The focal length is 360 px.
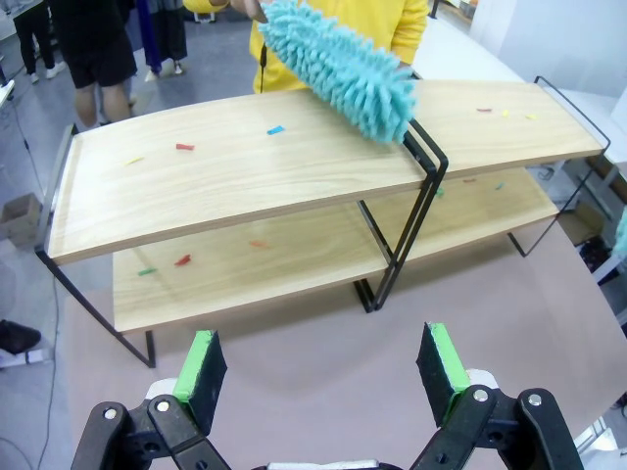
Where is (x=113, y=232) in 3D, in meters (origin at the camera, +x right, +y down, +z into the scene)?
(-0.187, -0.007, 0.297)

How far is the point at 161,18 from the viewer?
204.5cm

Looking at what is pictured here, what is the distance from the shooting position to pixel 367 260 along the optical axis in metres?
0.513

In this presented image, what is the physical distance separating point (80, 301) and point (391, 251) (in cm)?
42.5

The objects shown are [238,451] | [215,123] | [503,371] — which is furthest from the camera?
[503,371]

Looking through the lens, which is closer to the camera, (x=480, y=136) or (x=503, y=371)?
(x=480, y=136)

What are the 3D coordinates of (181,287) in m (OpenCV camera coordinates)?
(-0.182, 0.066, 0.468)

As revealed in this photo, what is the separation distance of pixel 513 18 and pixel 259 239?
1725mm

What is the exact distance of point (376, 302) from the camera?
60.7 centimetres

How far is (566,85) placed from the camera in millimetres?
1698

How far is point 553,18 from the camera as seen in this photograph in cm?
130.6

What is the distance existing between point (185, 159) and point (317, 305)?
0.379 metres

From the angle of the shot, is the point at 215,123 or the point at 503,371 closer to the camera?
the point at 215,123

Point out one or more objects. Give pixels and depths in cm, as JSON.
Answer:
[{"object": "shelves", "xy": [245, 157], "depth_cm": 36.1}]

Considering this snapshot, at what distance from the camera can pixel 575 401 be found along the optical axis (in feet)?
1.745

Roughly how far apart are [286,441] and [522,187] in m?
0.645

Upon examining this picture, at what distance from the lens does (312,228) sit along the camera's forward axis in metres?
0.540

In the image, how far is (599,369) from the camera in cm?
56.9
